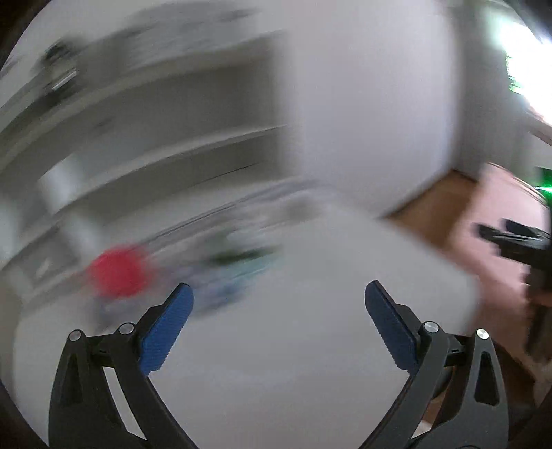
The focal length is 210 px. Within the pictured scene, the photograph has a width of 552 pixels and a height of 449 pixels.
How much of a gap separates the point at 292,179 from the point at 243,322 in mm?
331

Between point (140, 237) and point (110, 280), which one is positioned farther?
point (140, 237)

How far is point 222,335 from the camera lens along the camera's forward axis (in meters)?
0.199

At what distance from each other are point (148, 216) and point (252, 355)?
0.365 meters

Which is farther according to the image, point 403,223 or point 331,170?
point 403,223

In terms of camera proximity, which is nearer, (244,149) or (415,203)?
(244,149)

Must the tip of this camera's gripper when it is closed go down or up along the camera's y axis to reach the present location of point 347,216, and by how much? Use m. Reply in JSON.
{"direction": "up", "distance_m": 0.050}

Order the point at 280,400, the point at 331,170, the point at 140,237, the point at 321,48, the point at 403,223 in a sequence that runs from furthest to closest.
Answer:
the point at 403,223 > the point at 331,170 > the point at 321,48 > the point at 140,237 > the point at 280,400

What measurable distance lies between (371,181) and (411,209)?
0.749 metres

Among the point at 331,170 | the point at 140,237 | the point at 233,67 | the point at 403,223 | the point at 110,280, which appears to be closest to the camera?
the point at 110,280

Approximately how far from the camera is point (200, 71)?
36.9cm

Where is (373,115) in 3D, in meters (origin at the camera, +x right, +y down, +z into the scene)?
(0.425, -0.482, 0.771)

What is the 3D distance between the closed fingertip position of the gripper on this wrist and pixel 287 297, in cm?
11.5

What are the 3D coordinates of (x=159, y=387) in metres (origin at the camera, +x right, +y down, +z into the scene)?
(-0.125, 0.172, 0.149)

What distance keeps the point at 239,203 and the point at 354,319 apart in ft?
0.947

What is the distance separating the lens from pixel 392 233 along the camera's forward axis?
0.300 metres

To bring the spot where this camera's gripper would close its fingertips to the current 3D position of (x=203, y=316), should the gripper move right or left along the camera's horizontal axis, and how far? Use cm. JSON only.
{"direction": "left", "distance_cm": 8.3}

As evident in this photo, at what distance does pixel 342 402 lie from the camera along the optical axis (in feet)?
0.457

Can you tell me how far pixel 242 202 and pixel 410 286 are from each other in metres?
0.322

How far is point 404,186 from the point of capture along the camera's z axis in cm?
124.1

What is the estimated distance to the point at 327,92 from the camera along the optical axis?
59.9 centimetres

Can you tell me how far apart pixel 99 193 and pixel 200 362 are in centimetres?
44.0

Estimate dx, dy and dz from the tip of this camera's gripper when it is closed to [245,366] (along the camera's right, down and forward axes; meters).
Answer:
(-0.031, 0.104, 0.045)

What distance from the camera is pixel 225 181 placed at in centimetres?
49.2

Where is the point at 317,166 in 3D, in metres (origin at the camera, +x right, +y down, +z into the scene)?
(0.147, -0.214, 0.740)

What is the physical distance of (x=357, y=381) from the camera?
155mm

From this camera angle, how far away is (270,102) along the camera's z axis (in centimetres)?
38.8
